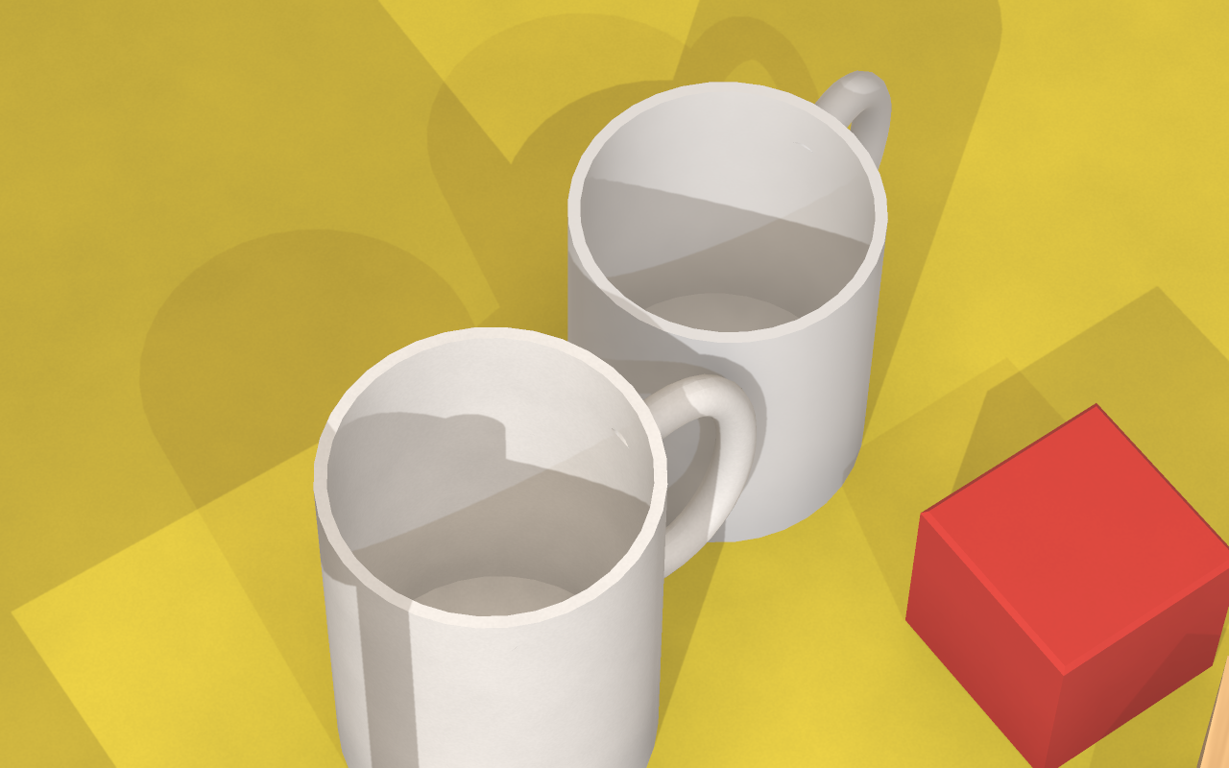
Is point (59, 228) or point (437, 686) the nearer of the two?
point (437, 686)

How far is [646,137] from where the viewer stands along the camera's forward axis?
996mm

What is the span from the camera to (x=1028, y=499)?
0.970 meters

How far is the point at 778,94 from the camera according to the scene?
989mm

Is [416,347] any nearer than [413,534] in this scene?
Yes

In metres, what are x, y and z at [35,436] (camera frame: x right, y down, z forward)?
(-0.149, 0.013, 1.042)

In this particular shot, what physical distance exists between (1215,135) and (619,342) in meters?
0.215

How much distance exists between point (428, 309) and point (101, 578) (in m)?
0.115

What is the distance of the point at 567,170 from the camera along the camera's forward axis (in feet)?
3.574

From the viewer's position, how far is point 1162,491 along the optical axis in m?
0.972

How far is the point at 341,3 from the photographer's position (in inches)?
44.08

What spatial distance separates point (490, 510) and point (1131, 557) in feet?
0.512

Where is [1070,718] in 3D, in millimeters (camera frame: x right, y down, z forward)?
(109, 80, 970)

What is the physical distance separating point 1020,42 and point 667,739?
9.38 inches

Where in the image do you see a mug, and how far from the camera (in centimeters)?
(740, 256), 104.8 centimeters

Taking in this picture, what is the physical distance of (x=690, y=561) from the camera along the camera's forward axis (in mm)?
1023

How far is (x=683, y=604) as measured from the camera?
101.7 cm

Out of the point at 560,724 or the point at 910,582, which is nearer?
the point at 560,724
